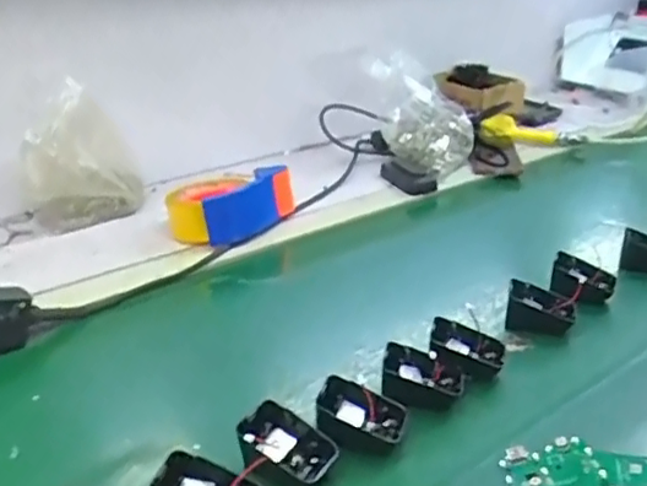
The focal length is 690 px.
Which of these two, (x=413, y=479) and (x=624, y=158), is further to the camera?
(x=624, y=158)

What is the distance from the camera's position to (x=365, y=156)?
110.1 cm

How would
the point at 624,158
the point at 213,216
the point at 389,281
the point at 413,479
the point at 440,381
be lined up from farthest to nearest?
the point at 624,158 > the point at 389,281 > the point at 213,216 > the point at 440,381 > the point at 413,479

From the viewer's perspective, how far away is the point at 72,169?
87.5 cm

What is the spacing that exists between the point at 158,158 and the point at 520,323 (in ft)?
3.87

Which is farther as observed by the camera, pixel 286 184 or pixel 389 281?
pixel 389 281

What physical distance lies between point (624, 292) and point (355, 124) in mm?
601

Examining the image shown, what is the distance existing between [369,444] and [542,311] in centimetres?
24.6

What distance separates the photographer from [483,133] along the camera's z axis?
120.0 centimetres

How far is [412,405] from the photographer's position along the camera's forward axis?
21.46 inches

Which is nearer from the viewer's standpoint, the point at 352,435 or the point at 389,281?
the point at 352,435

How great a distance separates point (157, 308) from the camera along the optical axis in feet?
2.53

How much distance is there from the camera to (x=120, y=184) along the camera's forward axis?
928 mm

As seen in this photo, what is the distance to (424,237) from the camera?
1075 millimetres

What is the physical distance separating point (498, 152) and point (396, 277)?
331 millimetres

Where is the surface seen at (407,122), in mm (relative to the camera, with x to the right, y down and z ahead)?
(134, -193, 1099)

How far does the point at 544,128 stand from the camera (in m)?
1.27

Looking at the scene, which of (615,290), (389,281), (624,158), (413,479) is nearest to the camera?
(413,479)

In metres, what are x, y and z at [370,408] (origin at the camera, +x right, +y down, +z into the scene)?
(0.036, 0.126, 0.528)

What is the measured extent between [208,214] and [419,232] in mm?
364

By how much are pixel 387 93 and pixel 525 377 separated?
600mm

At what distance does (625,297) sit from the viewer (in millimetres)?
708

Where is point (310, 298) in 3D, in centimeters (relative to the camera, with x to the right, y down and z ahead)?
(-1.7, 7.7, 95.2)
